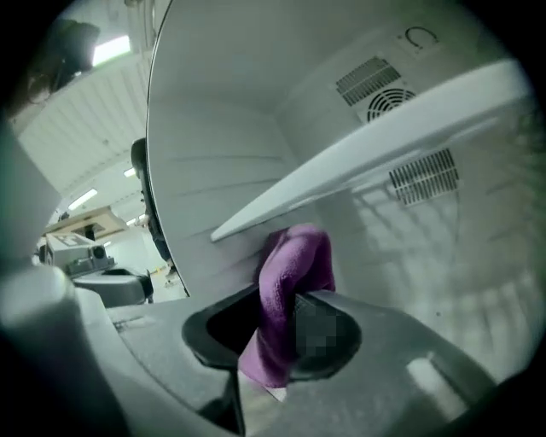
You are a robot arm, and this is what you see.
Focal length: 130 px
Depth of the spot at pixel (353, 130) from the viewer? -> 5.2 inches
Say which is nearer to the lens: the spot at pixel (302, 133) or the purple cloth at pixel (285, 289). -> the purple cloth at pixel (285, 289)
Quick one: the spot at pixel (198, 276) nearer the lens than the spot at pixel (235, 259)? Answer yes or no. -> yes
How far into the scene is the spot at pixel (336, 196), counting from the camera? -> 7.4 inches
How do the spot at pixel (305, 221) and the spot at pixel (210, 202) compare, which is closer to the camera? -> the spot at pixel (210, 202)
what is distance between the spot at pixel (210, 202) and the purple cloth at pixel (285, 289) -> 4.2 inches
